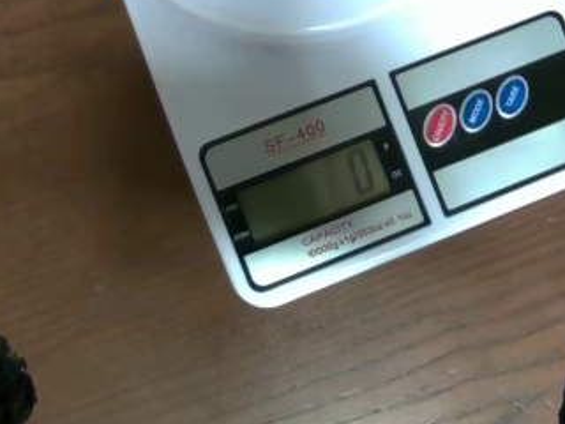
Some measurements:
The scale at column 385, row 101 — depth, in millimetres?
Looks like 204 mm.
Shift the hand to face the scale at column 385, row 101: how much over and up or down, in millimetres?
31 mm to the right and 8 mm up, roughly.
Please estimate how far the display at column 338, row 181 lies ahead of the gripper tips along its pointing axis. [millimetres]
That'd be 111 mm.
